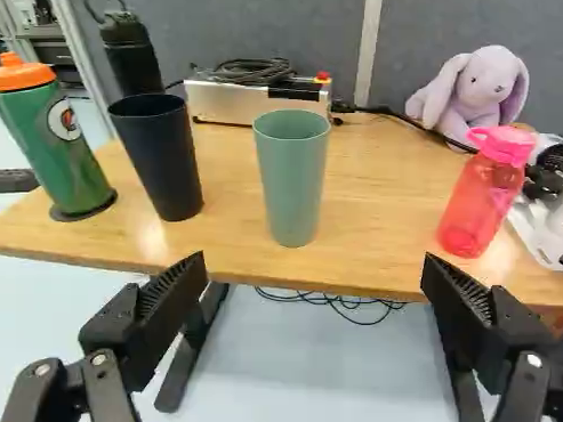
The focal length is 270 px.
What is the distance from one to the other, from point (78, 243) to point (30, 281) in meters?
1.10

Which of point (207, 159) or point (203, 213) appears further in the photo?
point (207, 159)

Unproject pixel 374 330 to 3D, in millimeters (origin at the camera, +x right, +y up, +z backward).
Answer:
(327, -420, -946)

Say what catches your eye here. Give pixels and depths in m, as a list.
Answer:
- wooden table (379, 208): 0.432 m
- upright green cup (291, 179): 0.302 m
- black cup (159, 159): 0.359 m
- pink bottle (483, 201): 0.291 m

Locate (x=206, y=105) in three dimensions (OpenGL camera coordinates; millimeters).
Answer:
(-181, 258, -676)

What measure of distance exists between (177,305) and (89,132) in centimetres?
265.7

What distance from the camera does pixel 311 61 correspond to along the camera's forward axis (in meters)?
0.74

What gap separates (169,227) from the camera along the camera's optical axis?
42.3cm

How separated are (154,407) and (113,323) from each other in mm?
907

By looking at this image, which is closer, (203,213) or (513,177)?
(513,177)

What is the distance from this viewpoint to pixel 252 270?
0.35 m

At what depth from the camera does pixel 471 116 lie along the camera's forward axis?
1.799 feet

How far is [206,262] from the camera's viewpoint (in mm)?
368

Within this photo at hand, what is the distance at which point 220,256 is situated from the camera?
0.38 m

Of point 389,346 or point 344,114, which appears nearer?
point 344,114

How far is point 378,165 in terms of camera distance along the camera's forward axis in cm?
53.1

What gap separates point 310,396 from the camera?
0.82m

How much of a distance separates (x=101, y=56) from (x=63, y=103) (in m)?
0.62
